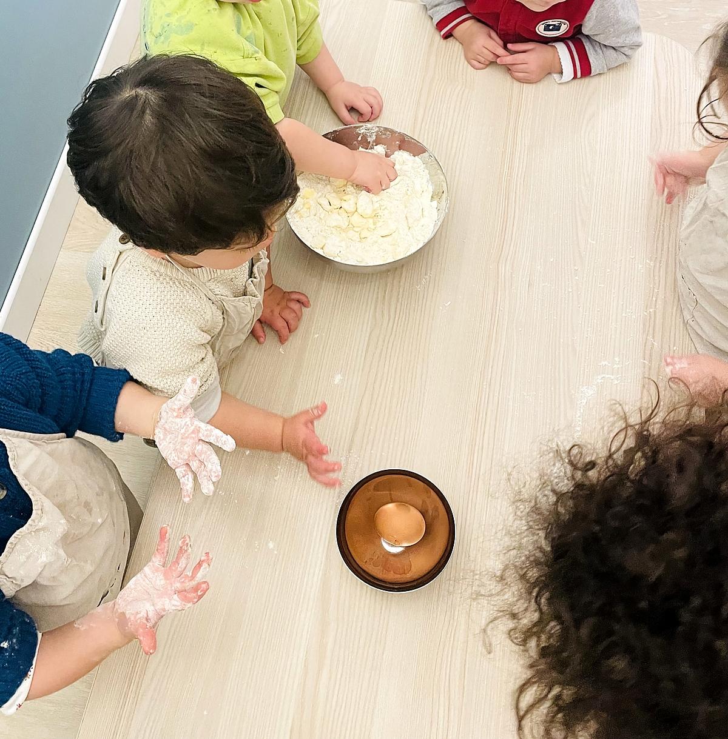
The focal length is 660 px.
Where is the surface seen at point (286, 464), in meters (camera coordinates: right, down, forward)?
(-0.09, 0.11, 0.78)

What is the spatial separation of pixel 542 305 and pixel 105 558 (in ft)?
2.06

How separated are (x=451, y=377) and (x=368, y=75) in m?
0.51

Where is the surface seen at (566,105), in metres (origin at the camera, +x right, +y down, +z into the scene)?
(0.30, -0.39, 0.98)

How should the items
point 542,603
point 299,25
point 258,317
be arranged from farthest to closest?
point 299,25 > point 258,317 > point 542,603

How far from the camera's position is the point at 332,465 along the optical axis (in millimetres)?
767

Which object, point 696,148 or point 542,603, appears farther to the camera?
point 696,148

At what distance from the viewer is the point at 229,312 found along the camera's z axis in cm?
83

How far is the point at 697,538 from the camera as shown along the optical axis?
0.55 m

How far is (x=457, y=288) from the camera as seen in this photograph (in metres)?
0.88

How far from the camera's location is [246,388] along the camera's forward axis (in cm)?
83

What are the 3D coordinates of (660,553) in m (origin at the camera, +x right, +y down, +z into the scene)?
(0.24, 0.15, 0.54)

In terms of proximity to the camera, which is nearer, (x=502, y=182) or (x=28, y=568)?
(x=28, y=568)

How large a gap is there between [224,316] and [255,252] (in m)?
0.13

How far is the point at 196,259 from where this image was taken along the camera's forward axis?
0.73m

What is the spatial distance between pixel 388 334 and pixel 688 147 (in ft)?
1.66

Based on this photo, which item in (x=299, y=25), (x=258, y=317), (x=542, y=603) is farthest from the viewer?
(x=299, y=25)

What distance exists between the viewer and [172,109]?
607 millimetres

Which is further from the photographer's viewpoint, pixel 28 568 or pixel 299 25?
pixel 299 25

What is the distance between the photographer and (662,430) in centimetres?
69

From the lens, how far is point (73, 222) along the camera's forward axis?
5.39 feet

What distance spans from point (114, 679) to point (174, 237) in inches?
18.1

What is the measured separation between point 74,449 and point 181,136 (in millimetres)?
386
